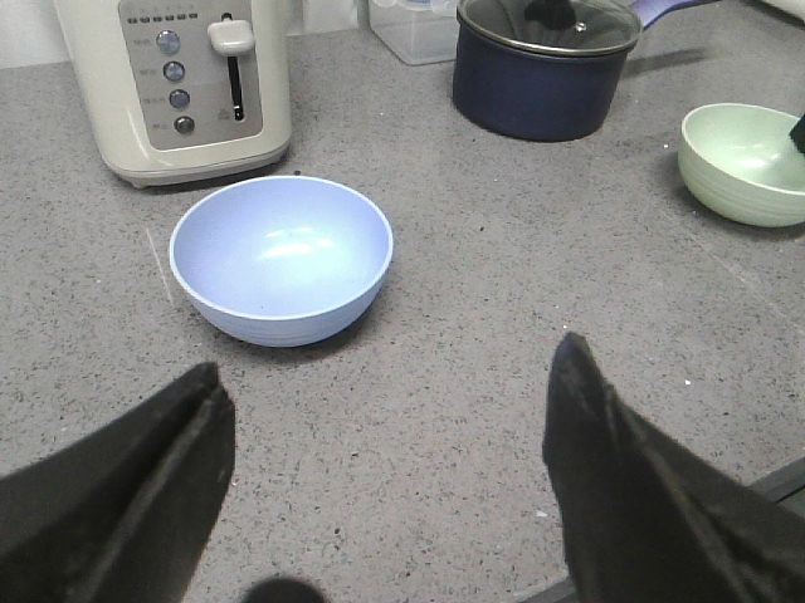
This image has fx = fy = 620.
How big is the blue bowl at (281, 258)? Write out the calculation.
Real size ~ 12.7 cm
Opposite edges: (170, 261), (389, 261)
Size in pixels = 389 - 170 = 219 px
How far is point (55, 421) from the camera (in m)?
0.342
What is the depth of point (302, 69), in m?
0.663
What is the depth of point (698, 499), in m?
0.075
